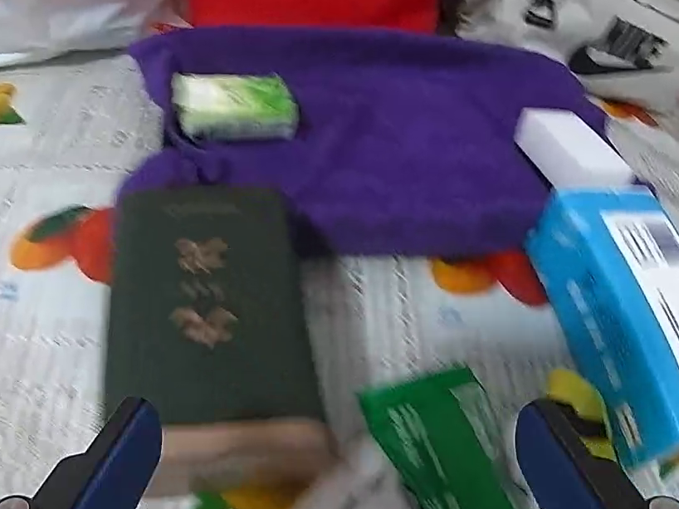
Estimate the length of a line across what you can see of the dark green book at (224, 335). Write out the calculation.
Actual size: about 7.4 cm
Opposite edges: (106, 348), (306, 327)
Size in the image = sqrt((306 - 106)^2 + (348 - 327)^2) = 201 px
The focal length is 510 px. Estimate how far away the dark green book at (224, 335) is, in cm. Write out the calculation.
Distance = focal length * actual size / size in the image = 510 * 7.4 / 201 = 18.8 cm
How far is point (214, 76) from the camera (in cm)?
32.9
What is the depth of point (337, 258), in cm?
28.7
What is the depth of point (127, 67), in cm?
37.3
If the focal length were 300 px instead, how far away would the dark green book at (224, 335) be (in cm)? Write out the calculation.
Distance = focal length * actual size / size in the image = 300 * 7.4 / 201 = 11.0 cm
